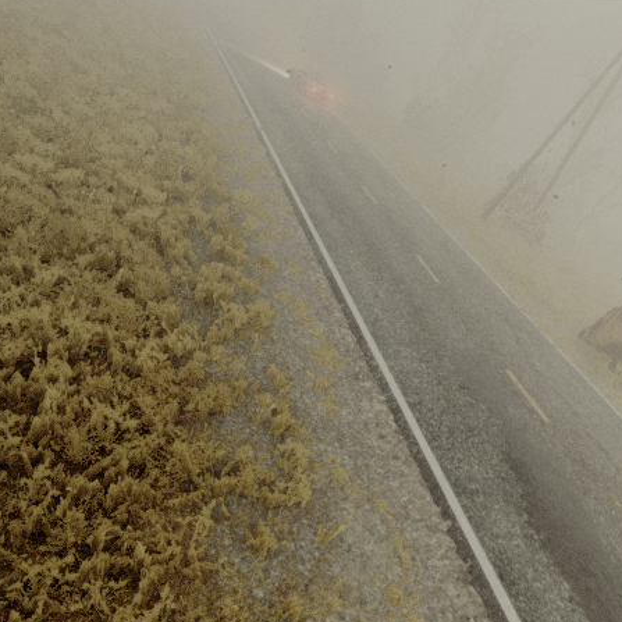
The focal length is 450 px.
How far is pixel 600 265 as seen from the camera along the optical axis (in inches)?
1033

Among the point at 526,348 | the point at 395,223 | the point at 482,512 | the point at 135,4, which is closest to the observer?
the point at 482,512

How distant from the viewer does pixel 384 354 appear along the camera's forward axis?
29.0 feet

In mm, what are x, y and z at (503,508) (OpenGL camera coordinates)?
(2956, -3029, -6670)

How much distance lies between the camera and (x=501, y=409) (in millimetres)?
8767

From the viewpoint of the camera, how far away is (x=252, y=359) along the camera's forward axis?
24.2 ft

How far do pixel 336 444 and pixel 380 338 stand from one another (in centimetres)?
313

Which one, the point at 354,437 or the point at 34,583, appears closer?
the point at 34,583

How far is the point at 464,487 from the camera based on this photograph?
6.74 metres

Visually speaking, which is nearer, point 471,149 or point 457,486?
point 457,486

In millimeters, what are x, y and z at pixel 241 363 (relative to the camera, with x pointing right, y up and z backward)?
(-1102, -851, -7201)

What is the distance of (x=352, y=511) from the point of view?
582 cm

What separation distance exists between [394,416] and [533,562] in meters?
2.84

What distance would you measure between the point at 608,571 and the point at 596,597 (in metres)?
0.68

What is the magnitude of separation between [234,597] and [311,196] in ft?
39.0

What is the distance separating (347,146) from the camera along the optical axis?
22.2 meters

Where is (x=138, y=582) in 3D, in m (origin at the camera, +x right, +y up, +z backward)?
(-1.68, -2.66, -4.41)

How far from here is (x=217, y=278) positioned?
28.1ft

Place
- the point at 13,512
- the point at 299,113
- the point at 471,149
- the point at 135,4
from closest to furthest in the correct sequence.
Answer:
1. the point at 13,512
2. the point at 299,113
3. the point at 135,4
4. the point at 471,149

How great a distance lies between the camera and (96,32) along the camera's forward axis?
1921 cm

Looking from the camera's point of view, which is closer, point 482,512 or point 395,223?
point 482,512

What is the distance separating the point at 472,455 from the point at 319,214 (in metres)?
8.36
